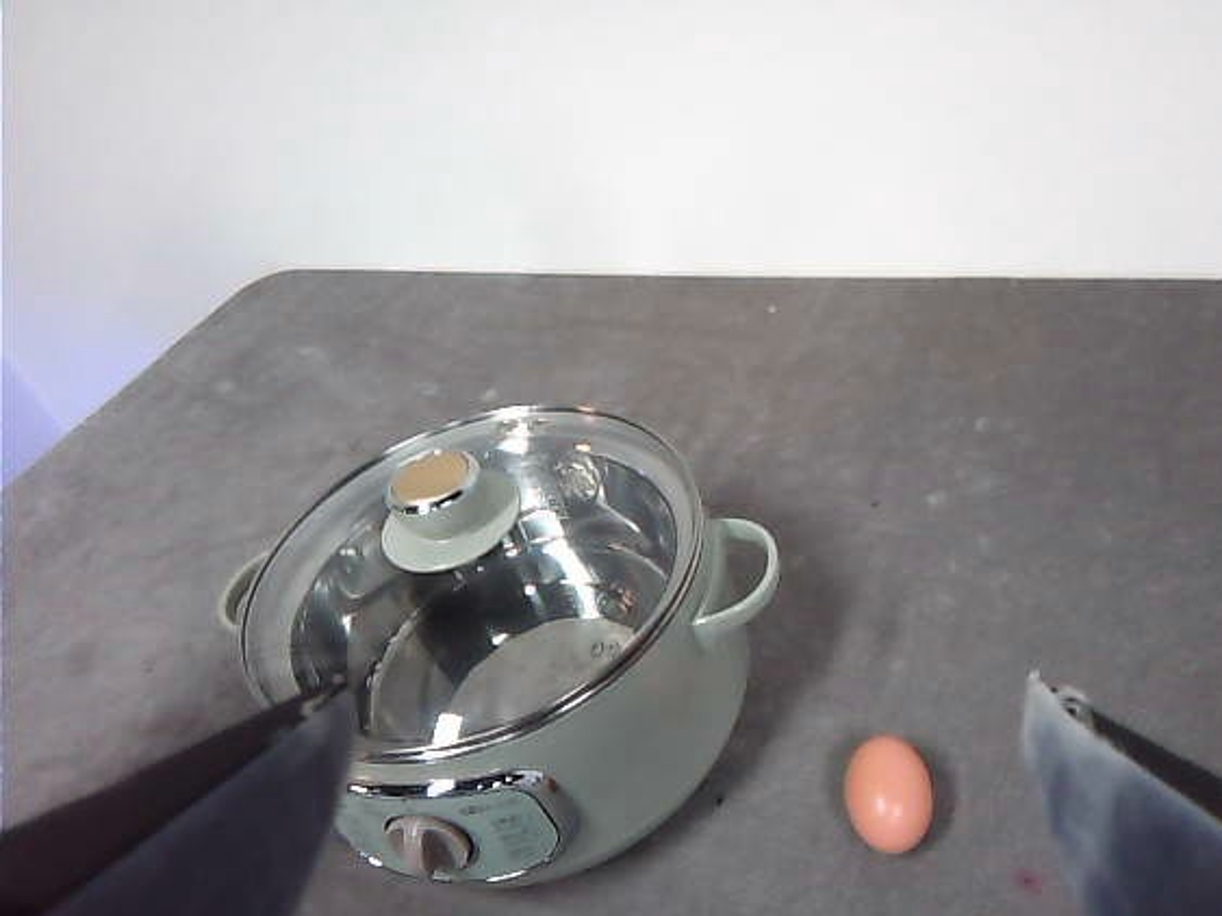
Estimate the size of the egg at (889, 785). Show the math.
True span ≈ 5.7 cm
Opposite edges: (889, 734), (889, 854)
Span in the image = 854 - 734 = 120 px
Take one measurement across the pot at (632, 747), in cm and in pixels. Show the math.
True span ≈ 25.5 cm
Opposite edges: (402, 442), (650, 832)
Span in the image = sqrt((650 - 402)^2 + (832 - 442)^2) = 462 px
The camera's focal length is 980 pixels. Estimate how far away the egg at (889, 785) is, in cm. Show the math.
Distance from the camera = focal length * true span / span in the image = 980 * 5.7 / 120 = 46.5 cm
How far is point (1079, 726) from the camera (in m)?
0.119
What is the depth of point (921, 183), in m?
0.789
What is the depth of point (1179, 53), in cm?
66.1
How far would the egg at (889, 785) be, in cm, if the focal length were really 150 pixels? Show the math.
Distance from the camera = focal length * true span / span in the image = 150 * 5.7 / 120 = 7.1 cm
